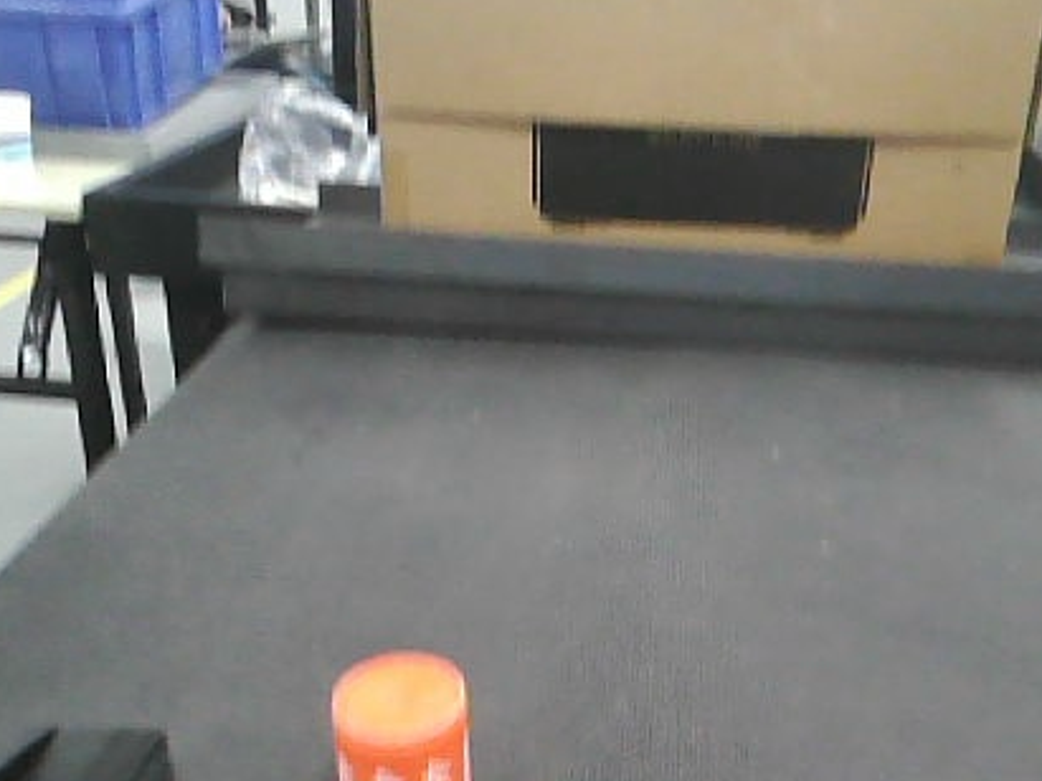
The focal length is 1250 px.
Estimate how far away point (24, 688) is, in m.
0.56
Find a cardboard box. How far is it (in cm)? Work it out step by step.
Position in the image: (815, 87)
Opposite edges: (374, 60), (1032, 99)
Span in the image = √((1032 − 374)² + (99 − 60)²) = 659 px
Actual span ≈ 46.4 cm
Depth = focal length × actual span ÷ span in the image = 1250 × 46.4 ÷ 659 = 88.0 cm
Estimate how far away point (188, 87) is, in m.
1.73
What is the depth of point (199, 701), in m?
0.56
